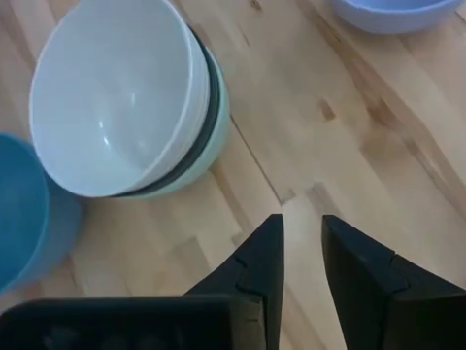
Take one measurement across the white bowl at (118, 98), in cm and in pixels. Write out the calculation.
True size ≈ 13.0 cm
Opposite edges: (30, 98), (208, 98)
Size in the image = 208 − 30 = 178 px
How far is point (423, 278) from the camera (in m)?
0.066
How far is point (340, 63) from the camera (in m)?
0.303
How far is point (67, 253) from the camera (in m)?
0.300
